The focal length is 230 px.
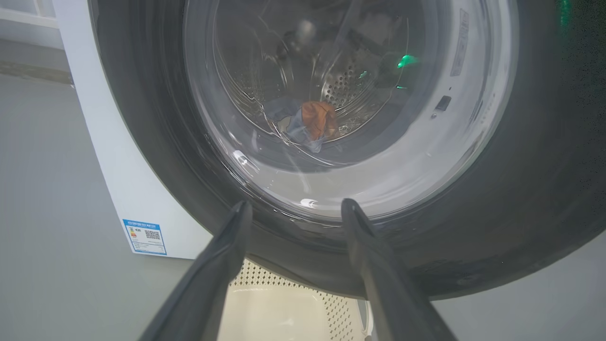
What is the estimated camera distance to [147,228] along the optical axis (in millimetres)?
420

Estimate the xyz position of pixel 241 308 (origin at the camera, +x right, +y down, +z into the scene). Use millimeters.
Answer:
(-132, 295, 465)

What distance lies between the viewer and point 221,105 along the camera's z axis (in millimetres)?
314

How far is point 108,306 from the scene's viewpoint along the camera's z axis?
1.314ft

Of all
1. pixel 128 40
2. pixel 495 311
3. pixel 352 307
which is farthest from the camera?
pixel 495 311

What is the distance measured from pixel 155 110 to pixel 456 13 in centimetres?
37.2

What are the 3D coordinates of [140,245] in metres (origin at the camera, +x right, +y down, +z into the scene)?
(-0.333, 0.162, 0.451)

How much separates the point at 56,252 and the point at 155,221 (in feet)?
0.86

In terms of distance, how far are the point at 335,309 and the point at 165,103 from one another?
0.48 metres

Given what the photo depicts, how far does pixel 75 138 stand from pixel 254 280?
72.3 cm

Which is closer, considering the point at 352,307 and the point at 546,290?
the point at 352,307

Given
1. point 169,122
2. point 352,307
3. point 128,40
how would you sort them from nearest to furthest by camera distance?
point 128,40
point 169,122
point 352,307

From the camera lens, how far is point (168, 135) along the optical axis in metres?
0.28

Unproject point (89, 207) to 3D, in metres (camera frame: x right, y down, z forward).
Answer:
(-0.536, 0.107, 0.544)

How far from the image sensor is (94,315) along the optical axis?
15.07 inches

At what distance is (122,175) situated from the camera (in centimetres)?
34.5

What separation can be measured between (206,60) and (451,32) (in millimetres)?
305

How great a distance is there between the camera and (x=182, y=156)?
28.6cm

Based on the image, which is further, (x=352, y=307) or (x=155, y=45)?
(x=352, y=307)

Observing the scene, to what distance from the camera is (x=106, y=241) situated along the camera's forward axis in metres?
0.49

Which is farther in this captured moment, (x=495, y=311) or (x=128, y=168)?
(x=495, y=311)

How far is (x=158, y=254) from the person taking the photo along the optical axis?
0.47m

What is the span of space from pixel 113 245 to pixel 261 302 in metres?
0.35
